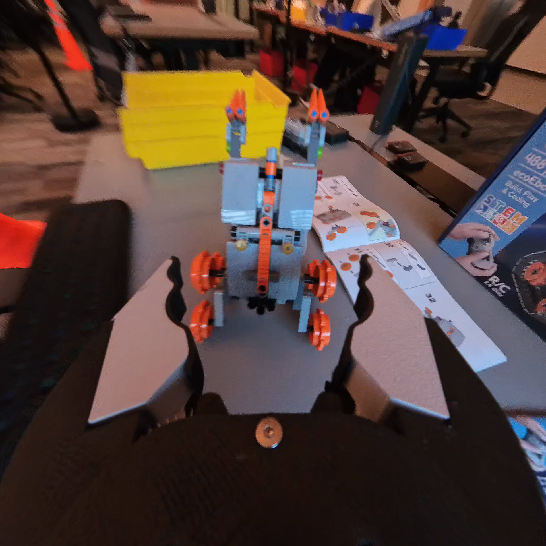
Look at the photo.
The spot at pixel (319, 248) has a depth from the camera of 0.32 m.
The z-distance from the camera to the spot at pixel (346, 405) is 0.20 m.
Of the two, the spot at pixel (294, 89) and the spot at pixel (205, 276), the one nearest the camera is the spot at pixel (205, 276).
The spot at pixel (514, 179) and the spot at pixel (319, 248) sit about 0.22 m from each other.
